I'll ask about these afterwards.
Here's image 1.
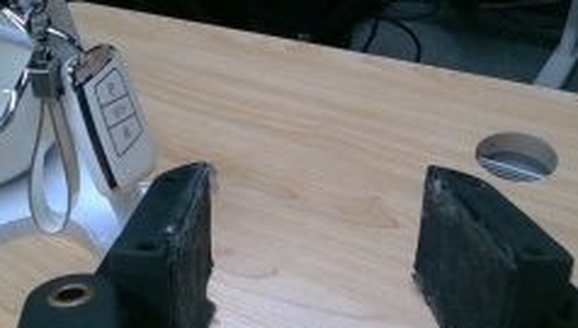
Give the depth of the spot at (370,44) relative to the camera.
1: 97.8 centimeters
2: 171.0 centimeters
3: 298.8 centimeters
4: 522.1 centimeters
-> 2: 171.0 centimeters
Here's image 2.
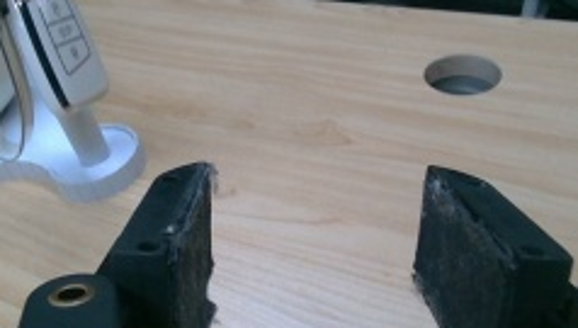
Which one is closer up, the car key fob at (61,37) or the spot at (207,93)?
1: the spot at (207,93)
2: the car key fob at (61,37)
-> 2: the car key fob at (61,37)
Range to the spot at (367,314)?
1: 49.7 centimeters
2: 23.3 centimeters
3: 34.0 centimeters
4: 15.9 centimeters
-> 2: 23.3 centimeters
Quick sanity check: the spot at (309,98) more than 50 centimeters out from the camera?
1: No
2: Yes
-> 1: No
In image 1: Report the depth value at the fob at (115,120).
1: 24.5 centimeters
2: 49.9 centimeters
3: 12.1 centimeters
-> 1: 24.5 centimeters
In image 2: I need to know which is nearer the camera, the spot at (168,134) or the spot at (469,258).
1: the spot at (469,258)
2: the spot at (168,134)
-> 1: the spot at (469,258)
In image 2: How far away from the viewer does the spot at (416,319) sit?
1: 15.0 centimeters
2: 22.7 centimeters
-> 2: 22.7 centimeters
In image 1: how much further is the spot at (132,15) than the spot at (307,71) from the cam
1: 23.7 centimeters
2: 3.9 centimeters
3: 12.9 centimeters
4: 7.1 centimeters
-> 3: 12.9 centimeters
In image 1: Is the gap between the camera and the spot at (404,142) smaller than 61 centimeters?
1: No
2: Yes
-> 2: Yes
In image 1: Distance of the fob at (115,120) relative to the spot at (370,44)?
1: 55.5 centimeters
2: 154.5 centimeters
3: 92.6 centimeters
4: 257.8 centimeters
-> 2: 154.5 centimeters
